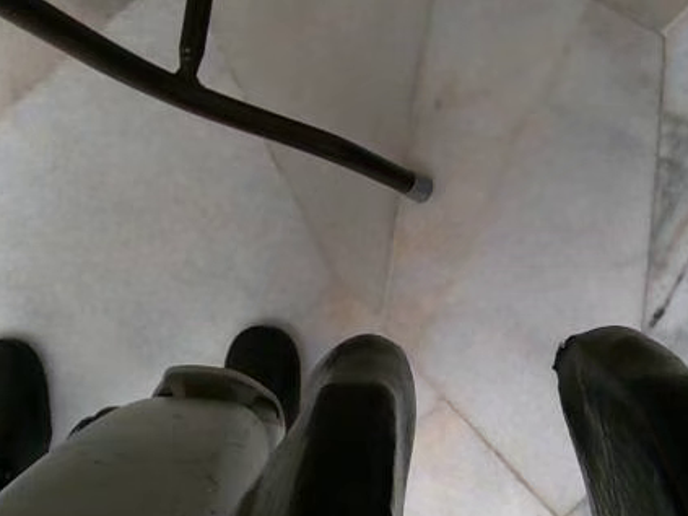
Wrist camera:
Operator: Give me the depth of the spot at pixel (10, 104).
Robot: Around 0.637 meters.
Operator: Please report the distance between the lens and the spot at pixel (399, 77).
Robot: Around 0.633 meters.
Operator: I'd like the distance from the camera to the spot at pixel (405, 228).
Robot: Around 0.631 meters.
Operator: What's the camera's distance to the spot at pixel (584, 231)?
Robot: Around 0.629 meters.
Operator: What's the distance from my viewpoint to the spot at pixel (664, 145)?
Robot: Around 0.629 meters.
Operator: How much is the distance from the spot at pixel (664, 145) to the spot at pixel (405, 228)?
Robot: Around 0.268 meters.
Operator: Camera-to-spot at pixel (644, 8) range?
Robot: Around 0.631 meters.
